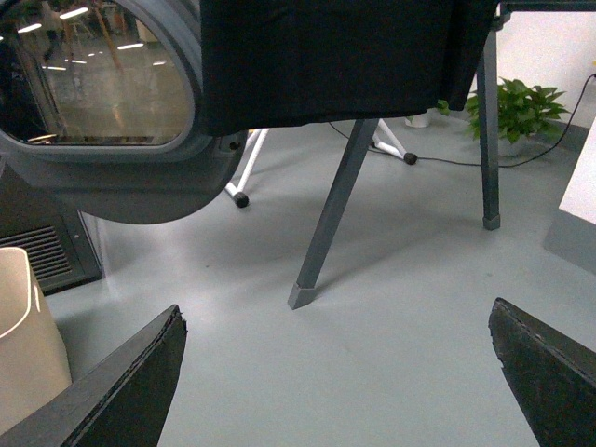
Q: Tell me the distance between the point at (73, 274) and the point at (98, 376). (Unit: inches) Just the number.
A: 38.2
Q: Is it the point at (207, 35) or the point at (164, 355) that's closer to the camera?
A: point at (164, 355)
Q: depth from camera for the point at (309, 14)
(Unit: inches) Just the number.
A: 18.4
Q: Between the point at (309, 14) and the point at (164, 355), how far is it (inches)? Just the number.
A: 19.2
